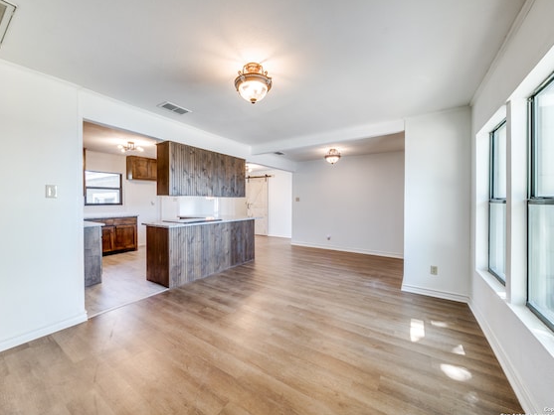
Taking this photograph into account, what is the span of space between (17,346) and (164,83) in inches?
113

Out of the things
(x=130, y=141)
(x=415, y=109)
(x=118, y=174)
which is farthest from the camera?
(x=118, y=174)

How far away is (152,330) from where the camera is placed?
2.26m

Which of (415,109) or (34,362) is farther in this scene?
(415,109)

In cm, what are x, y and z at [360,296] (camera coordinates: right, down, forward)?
(115, 125, 325)

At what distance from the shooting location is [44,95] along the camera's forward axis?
7.12ft

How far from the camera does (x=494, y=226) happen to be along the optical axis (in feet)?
8.49

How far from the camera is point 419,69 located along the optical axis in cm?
221

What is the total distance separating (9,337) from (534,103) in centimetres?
469

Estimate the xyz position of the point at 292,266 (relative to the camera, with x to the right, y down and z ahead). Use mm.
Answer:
(306, 1222, 4721)

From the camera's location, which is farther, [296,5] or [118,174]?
[118,174]

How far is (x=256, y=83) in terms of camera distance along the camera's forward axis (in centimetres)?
197

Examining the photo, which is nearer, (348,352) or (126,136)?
(348,352)

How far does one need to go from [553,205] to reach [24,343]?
4.28 m

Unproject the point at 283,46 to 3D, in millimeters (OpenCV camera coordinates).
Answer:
(47, -1291, 1820)

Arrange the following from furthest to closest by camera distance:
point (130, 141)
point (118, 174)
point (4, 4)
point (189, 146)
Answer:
1. point (118, 174)
2. point (130, 141)
3. point (189, 146)
4. point (4, 4)

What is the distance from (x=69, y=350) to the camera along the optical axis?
1.92 meters

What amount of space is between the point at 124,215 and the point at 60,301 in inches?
152

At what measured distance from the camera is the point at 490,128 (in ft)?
8.30

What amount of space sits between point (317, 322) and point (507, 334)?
1.52 metres

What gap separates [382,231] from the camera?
593 centimetres

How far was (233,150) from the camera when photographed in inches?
188

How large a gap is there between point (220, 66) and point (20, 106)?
1.93 meters
